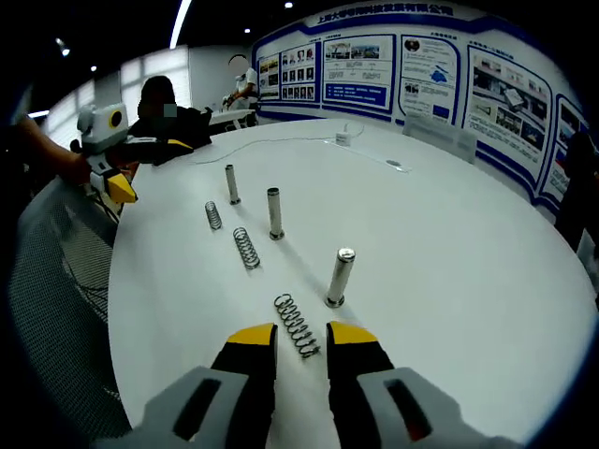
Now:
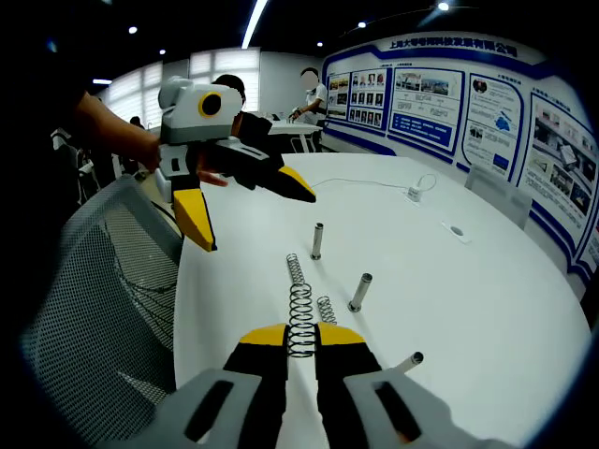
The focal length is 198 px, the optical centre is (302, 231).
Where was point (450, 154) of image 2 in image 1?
[387, 113]
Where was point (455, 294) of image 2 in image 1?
[398, 211]
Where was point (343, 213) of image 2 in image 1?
[264, 165]
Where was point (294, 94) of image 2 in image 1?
[224, 83]
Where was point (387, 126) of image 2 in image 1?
[321, 97]
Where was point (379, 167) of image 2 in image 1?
[308, 128]
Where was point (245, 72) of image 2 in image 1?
[174, 71]
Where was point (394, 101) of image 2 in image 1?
[325, 72]
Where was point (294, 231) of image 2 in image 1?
[214, 188]
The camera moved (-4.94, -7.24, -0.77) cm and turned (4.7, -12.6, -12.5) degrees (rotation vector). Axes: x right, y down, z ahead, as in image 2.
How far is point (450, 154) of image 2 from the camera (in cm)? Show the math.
Match in image 1: (387, 113)
Lens distortion: too large to triangulate
Depth ≈ 166.4 cm
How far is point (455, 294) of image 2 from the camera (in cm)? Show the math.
Match in image 1: (398, 211)
Lens distortion: too large to triangulate
Depth ≈ 23.6 cm
